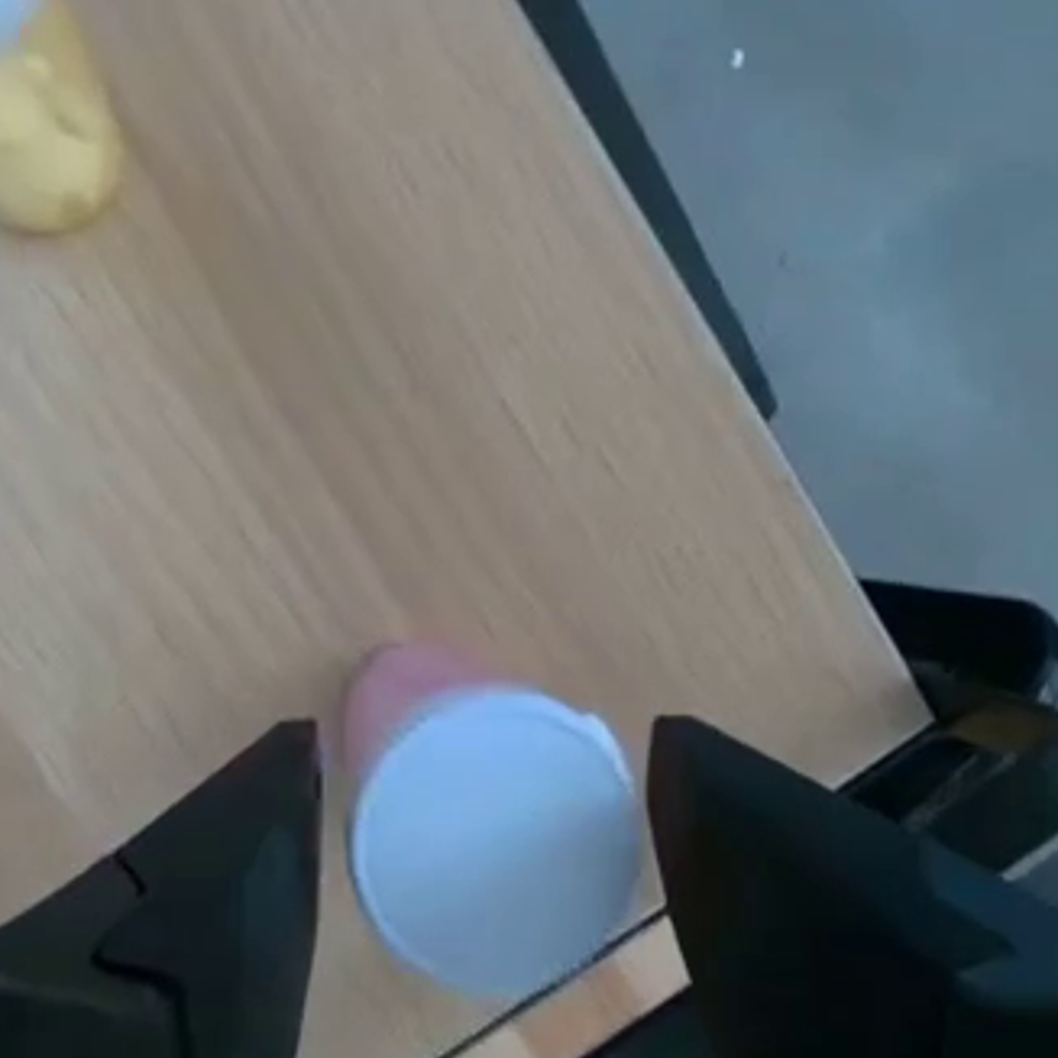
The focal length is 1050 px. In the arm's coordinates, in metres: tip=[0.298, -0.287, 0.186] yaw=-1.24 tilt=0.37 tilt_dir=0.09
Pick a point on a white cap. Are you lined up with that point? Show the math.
White cap: pixel (493, 810)
Where the gripper would land: (501, 757)
Gap right in the picture: about -0.004 m
Gap up in the picture: about -0.001 m
Picture right, in the arm's axes = (cos(yaw), sin(yaw)) = (cos(-1.24), sin(-1.24)) = (0.325, -0.946)
Picture up, in the arm's axes = (-sin(yaw), cos(yaw)) = (0.946, 0.325)
Move = gap right * picture right + gap up * picture up = -0.004 * (0.325, -0.946) + (-0.001) * (0.946, 0.325) = (-0.002, 0.003) m
Goal = tip + move = (0.298, -0.287) + (-0.002, 0.003) = (0.296, -0.284) m
Length of the move = sqrt((-0.002)^2 + 0.003^2) = 0.004 m
Lined up (within 0.02 m)? 0.004 < 0.02, so yes
